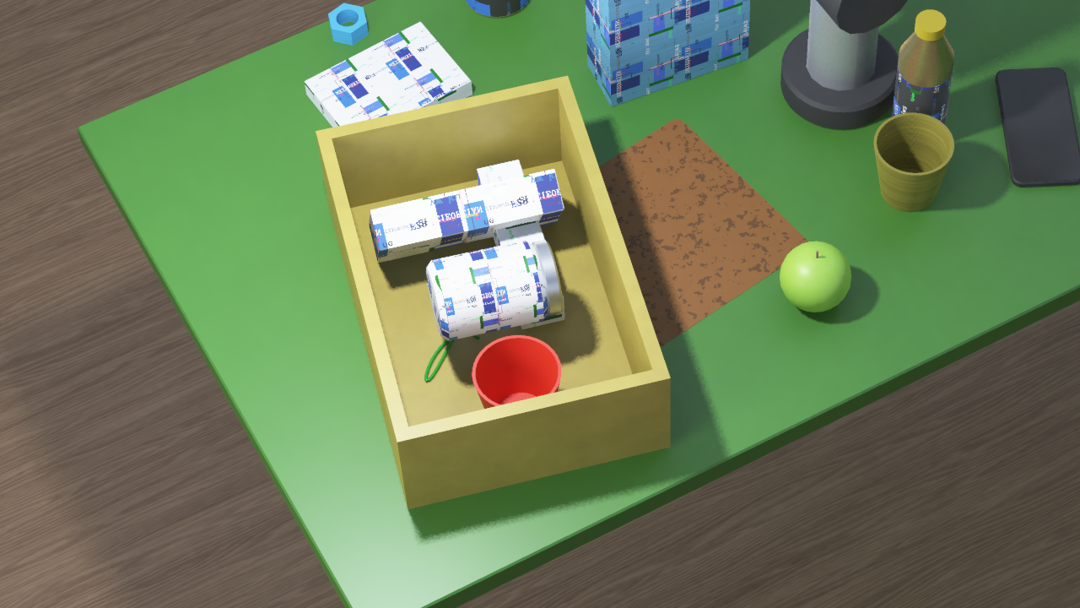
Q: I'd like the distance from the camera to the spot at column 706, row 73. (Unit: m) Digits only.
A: 2.81
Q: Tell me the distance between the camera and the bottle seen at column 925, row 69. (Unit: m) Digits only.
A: 2.64
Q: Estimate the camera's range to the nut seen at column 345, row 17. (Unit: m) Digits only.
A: 2.87
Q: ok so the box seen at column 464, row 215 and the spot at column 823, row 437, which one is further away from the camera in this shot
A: spot at column 823, row 437
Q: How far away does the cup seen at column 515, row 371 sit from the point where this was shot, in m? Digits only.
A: 2.56
